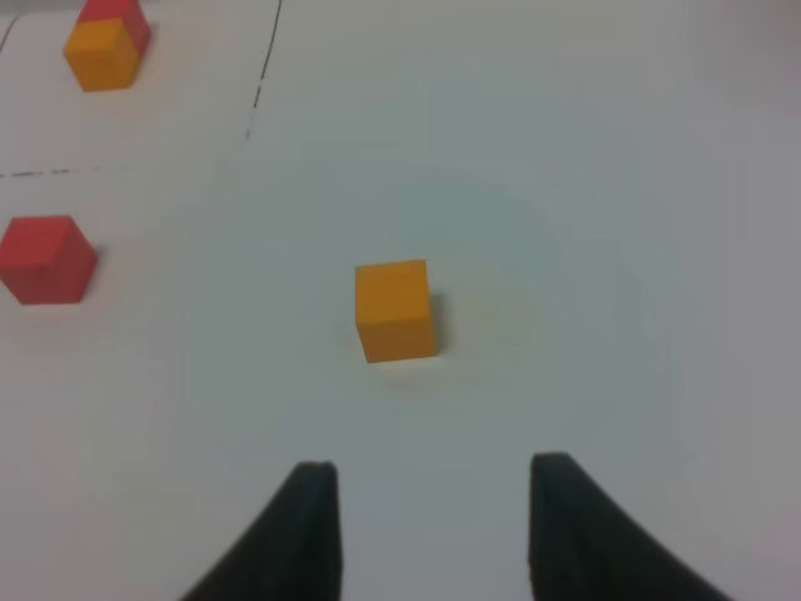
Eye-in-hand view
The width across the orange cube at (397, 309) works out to 40 mm.
